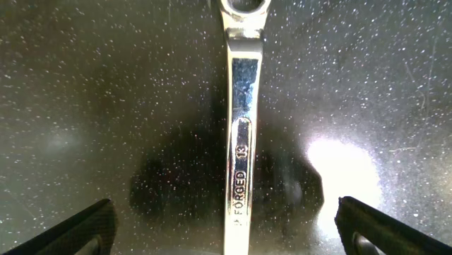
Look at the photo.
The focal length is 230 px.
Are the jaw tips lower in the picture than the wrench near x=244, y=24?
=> yes
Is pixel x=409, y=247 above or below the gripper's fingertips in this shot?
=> below
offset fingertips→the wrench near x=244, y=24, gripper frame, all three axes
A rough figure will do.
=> 1 cm to the right, 7 cm up, 4 cm forward
